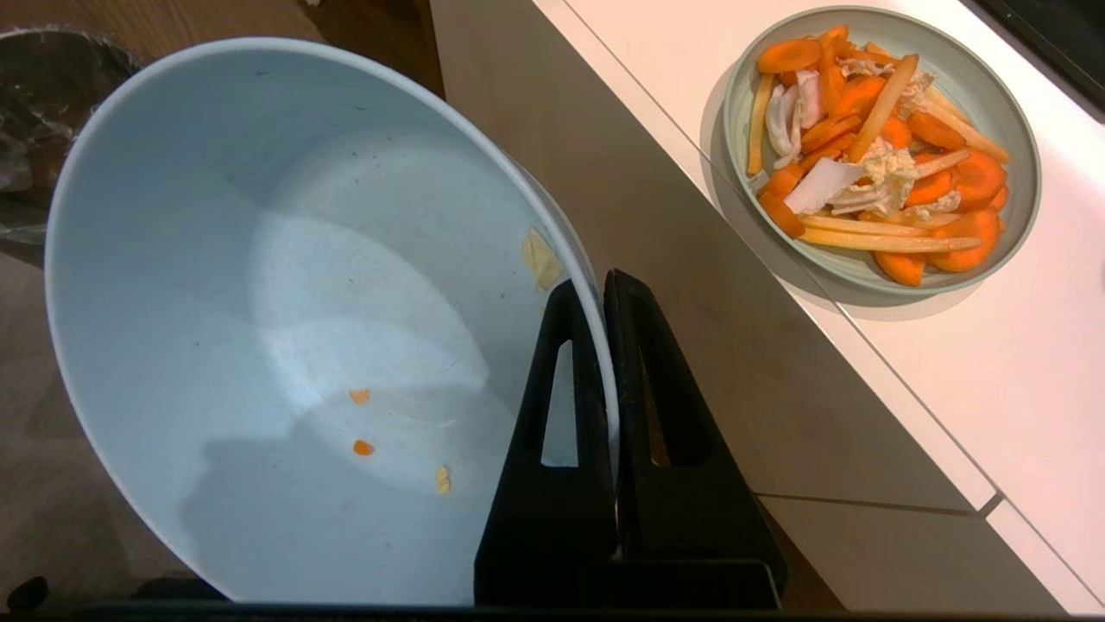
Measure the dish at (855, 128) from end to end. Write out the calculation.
Physical size ≈ 19.8 cm
Edge pixels: (752, 45), (1011, 255)
Size in the image = √((1011 − 752)² + (255 − 45)²) = 333 px
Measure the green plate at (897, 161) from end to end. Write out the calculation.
Physical size ≈ 19.9 cm
Edge pixels: (748, 49), (1016, 250)
Size in the image = √((1016 − 748)² + (250 − 49)²) = 335 px
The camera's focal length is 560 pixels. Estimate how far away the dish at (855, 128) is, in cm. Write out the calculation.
Distance from the camera = focal length × physical size / size in the image = 560 × 19.8 / 333 = 33.3 cm
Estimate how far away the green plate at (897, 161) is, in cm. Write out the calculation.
Distance from the camera = focal length × physical size / size in the image = 560 × 19.9 / 335 = 33.3 cm
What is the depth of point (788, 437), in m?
0.45
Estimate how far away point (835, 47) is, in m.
0.35
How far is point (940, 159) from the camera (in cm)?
31.8
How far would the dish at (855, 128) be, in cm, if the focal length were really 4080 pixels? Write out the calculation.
Distance from the camera = focal length × physical size / size in the image = 4080 × 19.8 / 333 = 242.6 cm
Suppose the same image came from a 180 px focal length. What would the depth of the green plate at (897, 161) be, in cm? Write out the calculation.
Distance from the camera = focal length × physical size / size in the image = 180 × 19.9 / 335 = 10.7 cm
